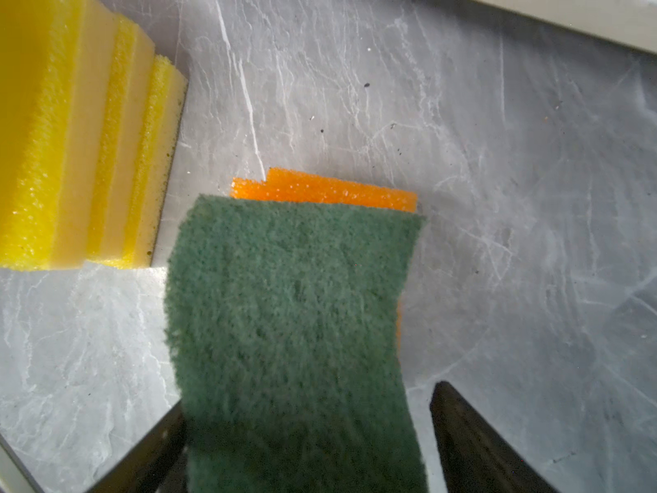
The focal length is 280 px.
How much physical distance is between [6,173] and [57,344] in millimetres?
120

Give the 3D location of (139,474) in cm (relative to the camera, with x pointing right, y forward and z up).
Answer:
(-4.2, 6.2, -4.7)

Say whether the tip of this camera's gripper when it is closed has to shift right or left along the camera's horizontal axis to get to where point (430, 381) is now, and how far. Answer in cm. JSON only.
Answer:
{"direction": "right", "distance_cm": 5.8}

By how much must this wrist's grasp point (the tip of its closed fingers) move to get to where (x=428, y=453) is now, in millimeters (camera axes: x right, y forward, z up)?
(57, 65, -62)

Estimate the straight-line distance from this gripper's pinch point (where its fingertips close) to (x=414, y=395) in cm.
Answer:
8.8

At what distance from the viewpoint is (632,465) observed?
15.4 centimetres

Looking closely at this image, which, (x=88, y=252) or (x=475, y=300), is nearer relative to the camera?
(x=88, y=252)

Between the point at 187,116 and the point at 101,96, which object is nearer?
the point at 101,96

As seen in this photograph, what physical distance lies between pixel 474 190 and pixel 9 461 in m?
0.328

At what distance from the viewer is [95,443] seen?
17.1cm

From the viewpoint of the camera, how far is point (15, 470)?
0.175 meters

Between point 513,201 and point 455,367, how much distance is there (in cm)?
9.6

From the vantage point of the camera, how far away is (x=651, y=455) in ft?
0.502

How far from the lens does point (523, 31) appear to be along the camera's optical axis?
16.4 cm

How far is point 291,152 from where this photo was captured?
17.1 centimetres

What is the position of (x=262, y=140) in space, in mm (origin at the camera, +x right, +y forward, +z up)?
(-41, 173, 62)

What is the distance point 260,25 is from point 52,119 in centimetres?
12.6

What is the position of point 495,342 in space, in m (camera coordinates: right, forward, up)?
(0.095, 0.160, -0.051)

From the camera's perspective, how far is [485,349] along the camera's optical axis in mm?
160

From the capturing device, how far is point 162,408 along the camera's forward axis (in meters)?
0.170

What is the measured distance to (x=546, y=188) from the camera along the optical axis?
16.0cm

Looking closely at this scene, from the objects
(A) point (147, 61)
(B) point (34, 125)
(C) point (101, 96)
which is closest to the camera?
(B) point (34, 125)

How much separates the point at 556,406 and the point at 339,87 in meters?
0.214

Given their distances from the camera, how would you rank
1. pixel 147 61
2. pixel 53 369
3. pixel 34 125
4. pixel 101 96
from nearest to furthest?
pixel 34 125
pixel 101 96
pixel 147 61
pixel 53 369

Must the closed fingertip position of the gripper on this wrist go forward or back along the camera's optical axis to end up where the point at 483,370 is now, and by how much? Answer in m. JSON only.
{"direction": "forward", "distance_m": 0.063}

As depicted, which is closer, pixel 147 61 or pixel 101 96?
pixel 101 96

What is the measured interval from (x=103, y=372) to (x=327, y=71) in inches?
8.81
